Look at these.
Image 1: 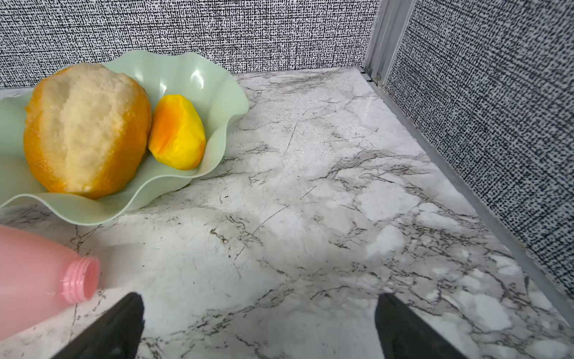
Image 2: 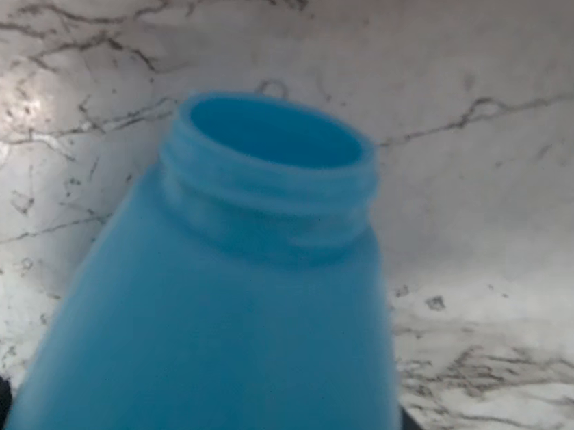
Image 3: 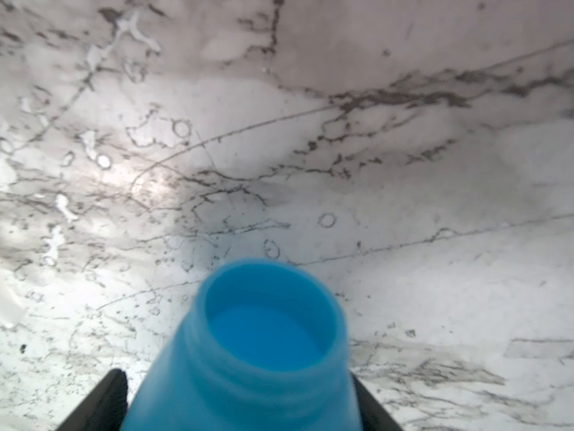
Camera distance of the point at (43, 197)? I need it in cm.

8.7

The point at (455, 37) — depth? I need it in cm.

7.5

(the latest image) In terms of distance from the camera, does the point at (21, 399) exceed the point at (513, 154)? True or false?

True

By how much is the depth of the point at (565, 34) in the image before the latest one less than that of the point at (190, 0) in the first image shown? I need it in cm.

24.4

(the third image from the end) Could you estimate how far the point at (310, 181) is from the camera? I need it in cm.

24.0

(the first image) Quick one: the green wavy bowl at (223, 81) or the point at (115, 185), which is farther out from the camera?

green wavy bowl at (223, 81)

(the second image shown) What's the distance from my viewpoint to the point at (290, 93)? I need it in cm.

8.1

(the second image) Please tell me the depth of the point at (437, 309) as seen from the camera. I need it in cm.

12.1

